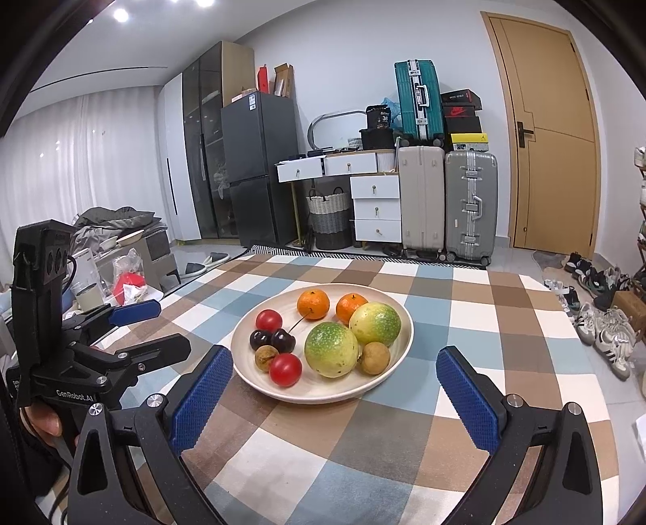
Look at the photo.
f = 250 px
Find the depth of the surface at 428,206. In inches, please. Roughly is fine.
63 inches.
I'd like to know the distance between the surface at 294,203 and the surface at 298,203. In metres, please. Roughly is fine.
0.07 metres.
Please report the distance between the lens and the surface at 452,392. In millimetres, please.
85 millimetres.
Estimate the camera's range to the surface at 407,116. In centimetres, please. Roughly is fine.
140 centimetres.
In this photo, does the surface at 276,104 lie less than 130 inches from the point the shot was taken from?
Yes.
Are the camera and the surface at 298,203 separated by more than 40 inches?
Yes.
